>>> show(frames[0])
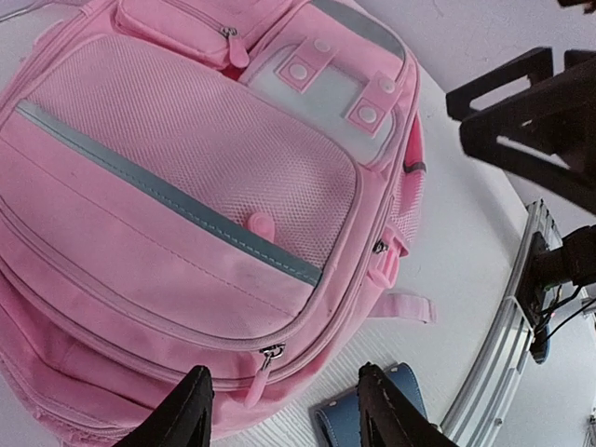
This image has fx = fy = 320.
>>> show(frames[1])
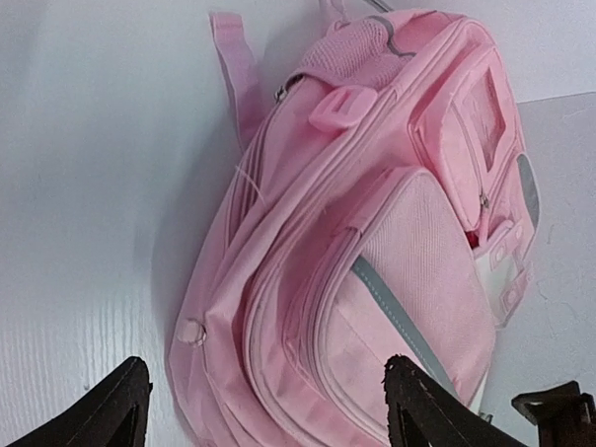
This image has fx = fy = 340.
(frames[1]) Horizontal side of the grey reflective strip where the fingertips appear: left
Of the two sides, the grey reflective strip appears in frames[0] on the left.
